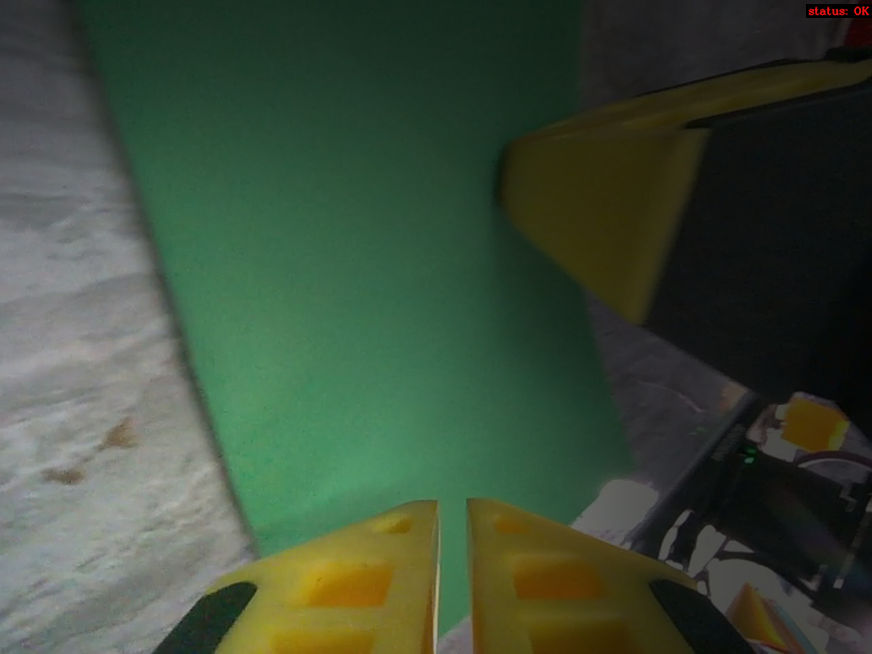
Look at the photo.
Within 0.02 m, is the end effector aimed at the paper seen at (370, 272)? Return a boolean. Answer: false
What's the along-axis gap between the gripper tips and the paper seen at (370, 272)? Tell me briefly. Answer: Estimated 0.023 m.
